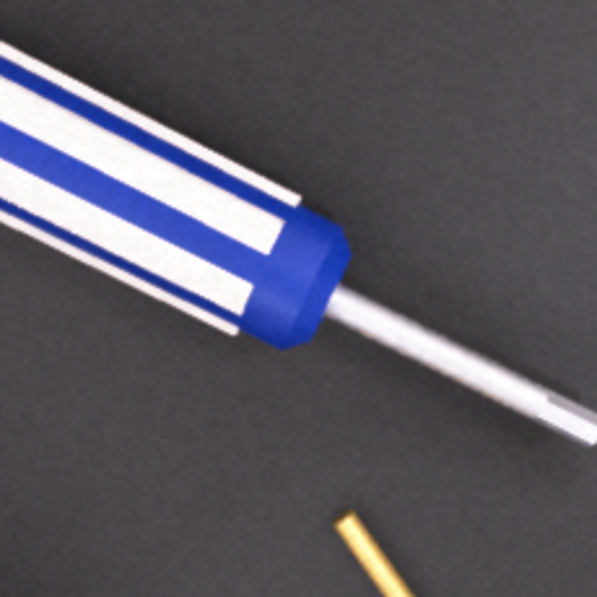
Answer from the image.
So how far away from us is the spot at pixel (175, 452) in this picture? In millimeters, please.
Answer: 180
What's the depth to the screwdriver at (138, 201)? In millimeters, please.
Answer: 152
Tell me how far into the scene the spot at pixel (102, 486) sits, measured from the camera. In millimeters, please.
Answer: 183
